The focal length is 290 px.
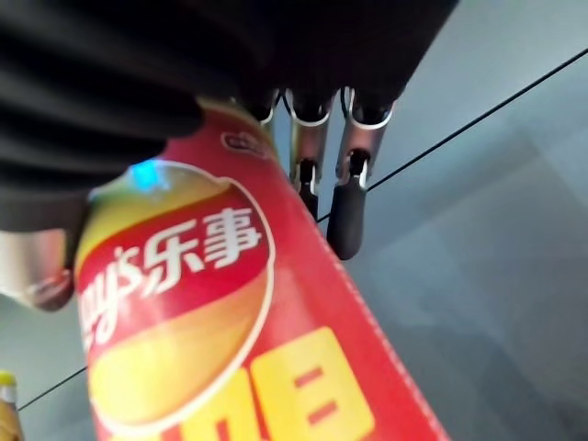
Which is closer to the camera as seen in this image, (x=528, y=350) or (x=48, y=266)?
(x=48, y=266)

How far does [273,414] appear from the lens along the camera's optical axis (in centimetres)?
4.9

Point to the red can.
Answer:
(230, 350)

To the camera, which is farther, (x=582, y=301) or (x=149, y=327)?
(x=582, y=301)

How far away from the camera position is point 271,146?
0.293 ft

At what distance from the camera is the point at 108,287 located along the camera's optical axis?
0.06 m

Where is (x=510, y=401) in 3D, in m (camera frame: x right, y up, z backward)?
(0.126, -0.091, -0.157)

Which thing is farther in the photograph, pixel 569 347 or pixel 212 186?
pixel 569 347

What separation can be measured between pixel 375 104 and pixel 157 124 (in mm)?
66

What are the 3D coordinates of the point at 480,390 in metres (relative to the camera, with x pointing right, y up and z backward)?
(0.113, -0.088, -0.164)

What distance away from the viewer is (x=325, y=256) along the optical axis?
6.7cm

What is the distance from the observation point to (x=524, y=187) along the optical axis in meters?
0.17

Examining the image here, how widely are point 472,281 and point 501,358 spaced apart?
4.4 cm

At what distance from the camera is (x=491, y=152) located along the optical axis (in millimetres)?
183

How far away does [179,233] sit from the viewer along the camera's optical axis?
0.207 feet

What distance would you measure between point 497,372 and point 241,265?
18.0cm

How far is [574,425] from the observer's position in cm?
14.4
